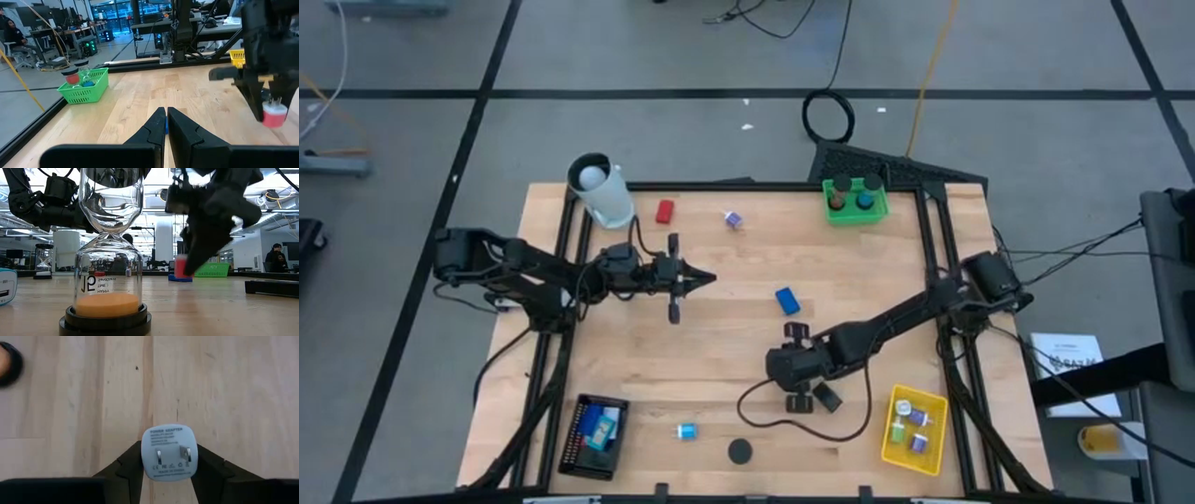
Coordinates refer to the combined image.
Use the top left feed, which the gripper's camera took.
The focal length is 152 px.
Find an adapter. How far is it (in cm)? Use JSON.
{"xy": [274, 116], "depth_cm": 23.9}
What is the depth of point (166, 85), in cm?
48.1
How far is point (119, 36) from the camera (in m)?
4.289
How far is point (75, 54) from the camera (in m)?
3.867
